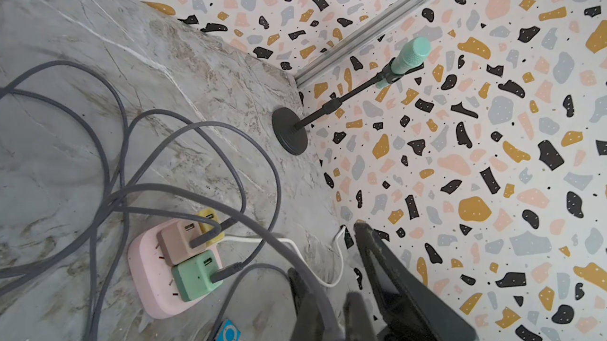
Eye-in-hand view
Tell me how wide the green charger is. 4.9 cm
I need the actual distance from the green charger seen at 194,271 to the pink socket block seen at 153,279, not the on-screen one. 4.5 cm
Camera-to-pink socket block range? 34.8 cm
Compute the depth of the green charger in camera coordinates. 35.0 cm
